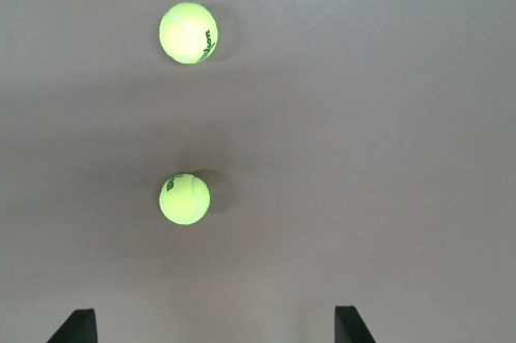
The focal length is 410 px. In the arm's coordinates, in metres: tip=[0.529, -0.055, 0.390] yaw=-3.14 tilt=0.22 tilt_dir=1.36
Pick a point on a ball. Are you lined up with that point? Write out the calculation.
Ball: at (188, 29)
Going straight down, the gripper lands at: (245, 115)
Error right in the image: about -0.060 m
Error up in the image: about 0.109 m
Image right, in the arm's axes = (cos(yaw), sin(yaw)) = (cos(-3.14), sin(-3.14)) = (-1.000, -0.002)
Image up, in the arm's axes = (-sin(yaw), cos(yaw)) = (0.002, -1.000)
Move = error right * image right + error up * image up = -0.060 * (-1.000, -0.002) + 0.109 * (0.002, -1.000) = (0.060, -0.109) m
New position = tip + move = (0.529, -0.055) + (0.060, -0.109) = (0.589, -0.164) m
Length of the move = sqrt(0.060^2 + (-0.109)^2) = 0.124 m
Lined up (within 0.02 m)? 0.124 >= 0.02, so no
